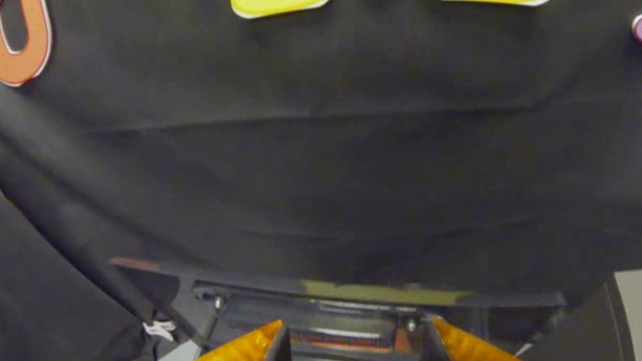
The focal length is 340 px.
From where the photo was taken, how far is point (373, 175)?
52.8 cm

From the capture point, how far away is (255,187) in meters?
0.588

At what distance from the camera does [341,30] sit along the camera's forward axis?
0.360m

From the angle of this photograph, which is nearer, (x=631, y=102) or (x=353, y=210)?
(x=631, y=102)

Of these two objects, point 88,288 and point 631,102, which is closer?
point 631,102

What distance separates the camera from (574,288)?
2.315ft

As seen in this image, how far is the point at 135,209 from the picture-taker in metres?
0.691

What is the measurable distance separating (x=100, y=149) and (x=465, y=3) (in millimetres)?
669

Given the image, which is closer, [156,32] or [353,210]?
[156,32]

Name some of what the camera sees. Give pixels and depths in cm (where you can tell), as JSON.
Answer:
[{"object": "glossy dark lid", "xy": [354, 301]}, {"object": "black cloth wall", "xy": [354, 159], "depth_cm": 50.8}]

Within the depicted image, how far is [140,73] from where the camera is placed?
17.00 inches

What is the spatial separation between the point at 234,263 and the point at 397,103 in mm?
612

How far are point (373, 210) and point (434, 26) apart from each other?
37.0cm

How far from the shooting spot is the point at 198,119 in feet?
1.597

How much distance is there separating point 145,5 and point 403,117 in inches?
16.05

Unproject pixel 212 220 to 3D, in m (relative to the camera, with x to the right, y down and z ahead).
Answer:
(-0.230, 0.093, 0.680)

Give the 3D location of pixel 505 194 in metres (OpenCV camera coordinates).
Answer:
(0.314, 0.025, 0.517)

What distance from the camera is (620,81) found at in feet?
1.053
